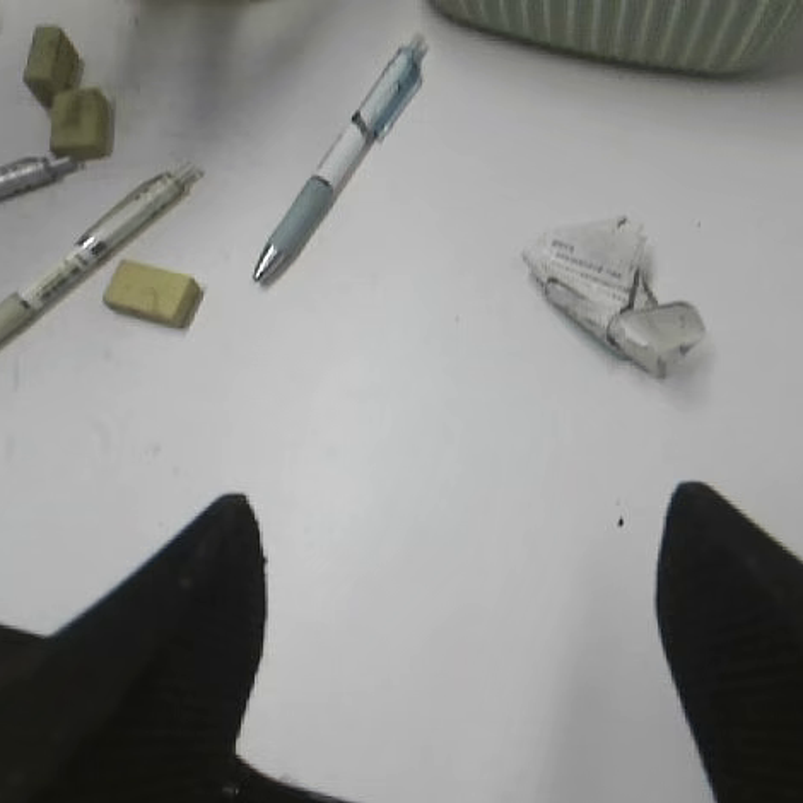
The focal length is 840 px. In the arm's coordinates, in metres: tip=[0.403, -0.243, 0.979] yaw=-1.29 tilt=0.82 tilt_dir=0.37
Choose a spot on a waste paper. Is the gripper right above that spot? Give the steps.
Waste paper: at (615, 293)
Going straight down, the gripper lands at: (501, 652)
Offset right in the image ≈ 0.049 m
Offset up in the image ≈ 0.134 m
Image right, in the arm's axes = (cos(yaw), sin(yaw)) = (cos(-1.29), sin(-1.29)) = (0.277, -0.961)
Image up, in the arm's axes = (-sin(yaw), cos(yaw)) = (0.961, 0.277)
Move = offset right × image right + offset up × image up = 0.049 × (0.277, -0.961) + 0.134 × (0.961, 0.277) = (0.142, -0.010) m
New position = tip + move = (0.403, -0.243) + (0.142, -0.010) = (0.545, -0.253) m
Distance to move = √(0.142² + (-0.010)²) = 0.142 m
Lined up (within 0.02 m)? 0.142 ≥ 0.02, so no
